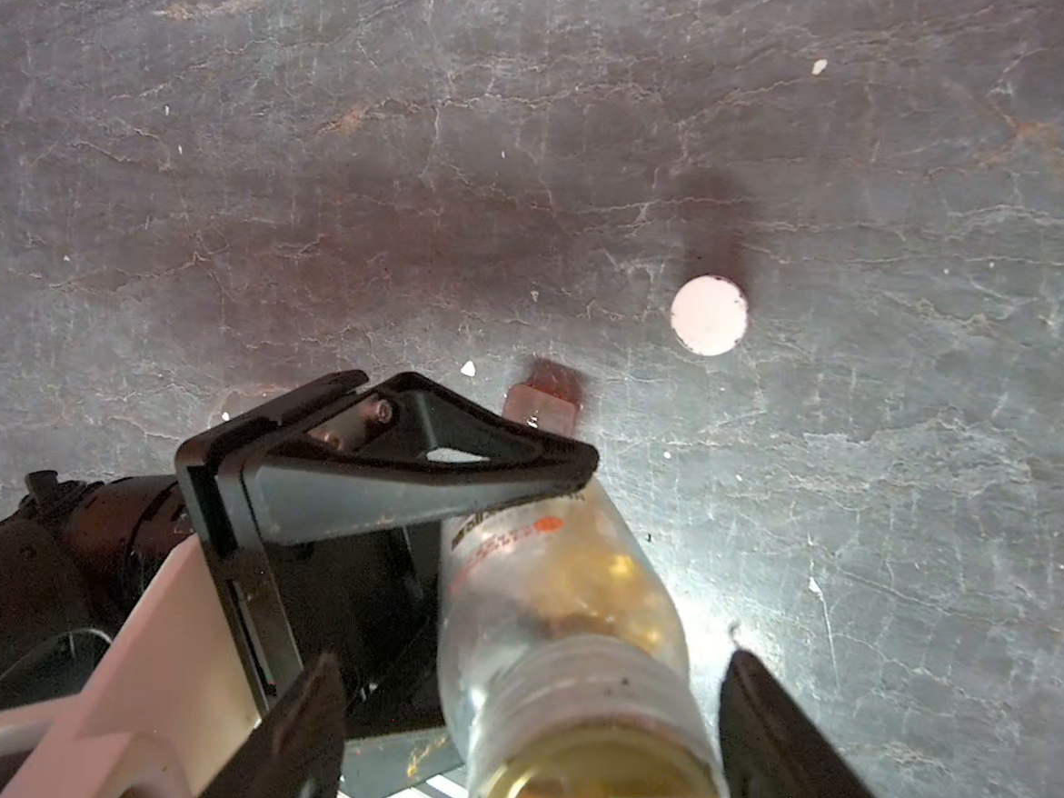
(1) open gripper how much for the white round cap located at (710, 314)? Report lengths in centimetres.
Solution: 3.1
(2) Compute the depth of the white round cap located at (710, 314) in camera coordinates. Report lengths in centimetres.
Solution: 25.9
